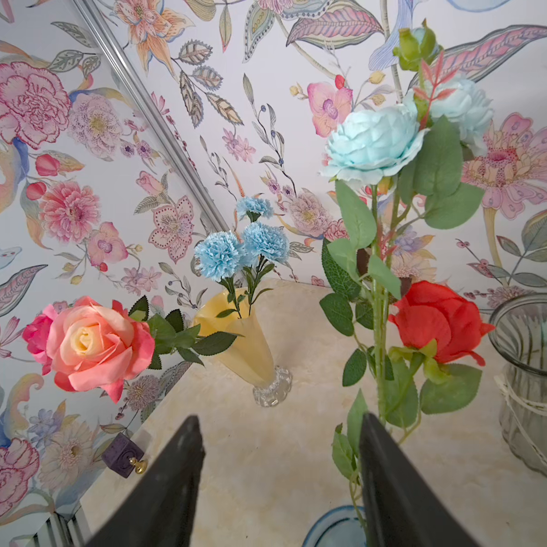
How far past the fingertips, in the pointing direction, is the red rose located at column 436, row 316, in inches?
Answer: 5.5
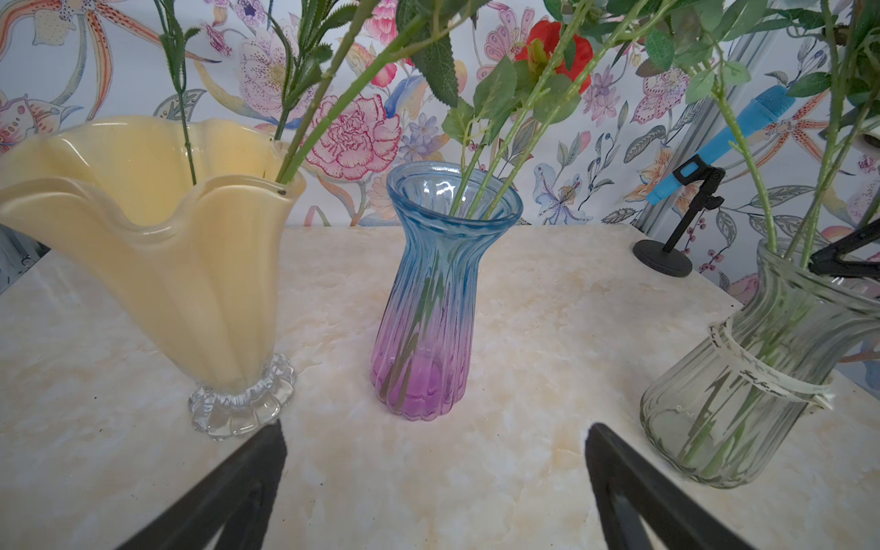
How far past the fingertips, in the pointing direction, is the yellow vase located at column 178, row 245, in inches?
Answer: 3.0
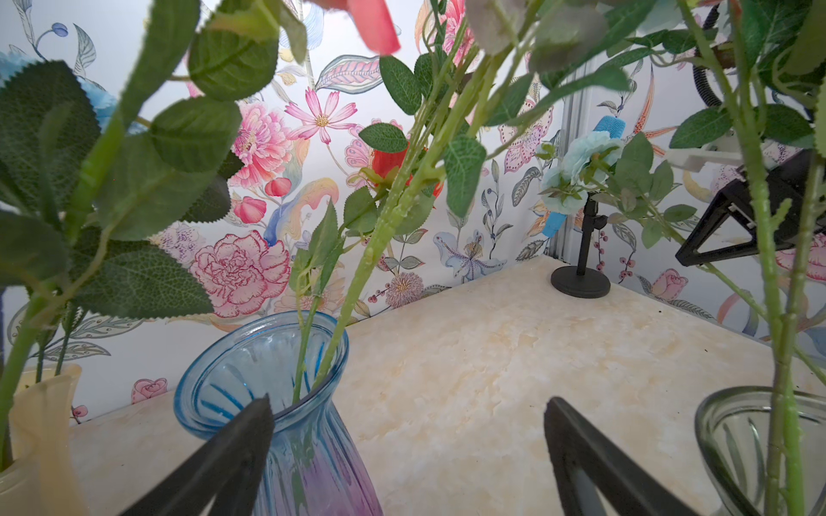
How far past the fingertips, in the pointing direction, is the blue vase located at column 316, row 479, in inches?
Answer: 1.6
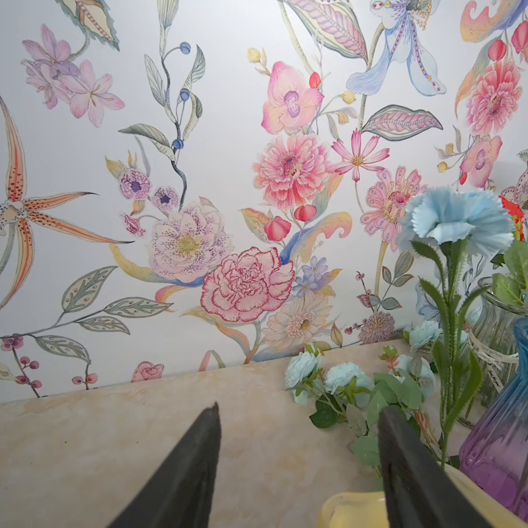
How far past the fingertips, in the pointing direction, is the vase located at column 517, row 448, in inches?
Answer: 5.7
